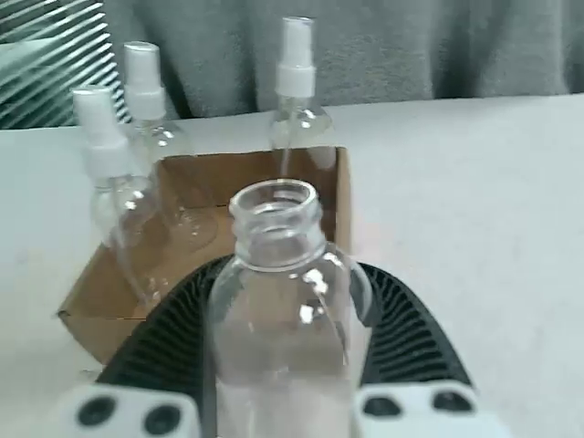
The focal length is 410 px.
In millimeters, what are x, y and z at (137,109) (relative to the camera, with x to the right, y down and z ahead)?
(-107, -73, 272)

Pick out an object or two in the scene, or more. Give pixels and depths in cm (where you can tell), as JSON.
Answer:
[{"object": "box", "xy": [196, 178], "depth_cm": 34.9}, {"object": "uncapped clear bottle", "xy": [278, 310]}]

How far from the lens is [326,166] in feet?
1.031

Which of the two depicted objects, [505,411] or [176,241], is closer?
[505,411]

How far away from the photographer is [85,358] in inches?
11.62

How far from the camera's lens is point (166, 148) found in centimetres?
30.2

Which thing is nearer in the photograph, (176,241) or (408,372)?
(408,372)

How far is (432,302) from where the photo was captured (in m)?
0.275

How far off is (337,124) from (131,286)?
31.3 cm

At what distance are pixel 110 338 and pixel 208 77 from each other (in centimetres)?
39.7

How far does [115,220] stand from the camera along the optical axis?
24.4 cm

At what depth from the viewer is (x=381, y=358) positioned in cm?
9.1

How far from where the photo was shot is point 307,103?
27.5 cm

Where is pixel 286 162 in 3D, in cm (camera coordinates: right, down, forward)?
(-1.0, -4.1, 30.1)

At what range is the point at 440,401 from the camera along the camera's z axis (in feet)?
0.257

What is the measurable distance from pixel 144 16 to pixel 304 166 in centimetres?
34.6

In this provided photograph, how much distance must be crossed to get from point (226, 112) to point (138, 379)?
21.12 inches

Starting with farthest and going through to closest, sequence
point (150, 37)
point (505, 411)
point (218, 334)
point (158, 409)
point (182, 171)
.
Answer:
point (150, 37) > point (182, 171) > point (505, 411) > point (218, 334) > point (158, 409)
